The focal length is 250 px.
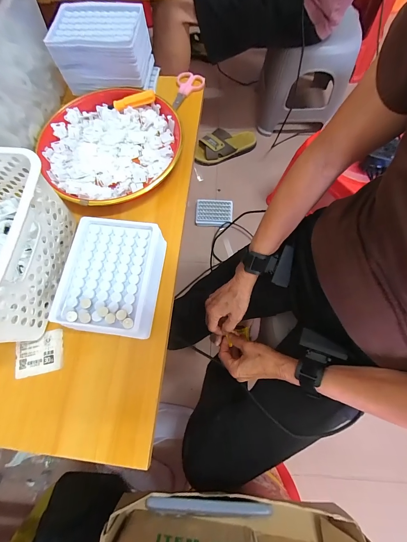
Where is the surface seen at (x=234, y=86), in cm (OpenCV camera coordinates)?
(14.0, -82.2, 110.1)

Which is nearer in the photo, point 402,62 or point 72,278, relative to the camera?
point 402,62

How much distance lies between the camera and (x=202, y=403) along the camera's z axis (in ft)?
1.638

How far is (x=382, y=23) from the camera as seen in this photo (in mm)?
925

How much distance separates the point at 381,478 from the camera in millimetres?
641

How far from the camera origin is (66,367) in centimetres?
29.8

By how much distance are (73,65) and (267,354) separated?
21.12 inches

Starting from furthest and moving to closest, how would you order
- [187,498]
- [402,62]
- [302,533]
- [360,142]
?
[302,533], [187,498], [360,142], [402,62]

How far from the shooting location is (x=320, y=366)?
36.3 cm

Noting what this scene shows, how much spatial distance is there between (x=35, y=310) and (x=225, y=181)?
0.860 metres

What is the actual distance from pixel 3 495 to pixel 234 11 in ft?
4.739

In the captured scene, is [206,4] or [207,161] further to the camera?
[207,161]

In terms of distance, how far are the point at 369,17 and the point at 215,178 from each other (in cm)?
91.9

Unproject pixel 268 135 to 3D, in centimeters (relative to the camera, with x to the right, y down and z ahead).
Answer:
(26.8, -55.7, 101.8)

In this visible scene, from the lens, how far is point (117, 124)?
15.51 inches

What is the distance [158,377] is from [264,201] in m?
0.838

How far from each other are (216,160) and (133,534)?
1.034 m

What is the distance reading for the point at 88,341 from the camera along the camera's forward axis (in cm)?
30.6

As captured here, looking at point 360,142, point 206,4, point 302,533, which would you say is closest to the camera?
point 360,142

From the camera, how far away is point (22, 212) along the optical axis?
23.4 centimetres

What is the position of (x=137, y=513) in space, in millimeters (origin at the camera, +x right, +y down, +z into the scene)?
(-95, 350, 356)

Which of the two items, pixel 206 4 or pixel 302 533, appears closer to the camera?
pixel 302 533

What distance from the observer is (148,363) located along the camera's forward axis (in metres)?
0.297
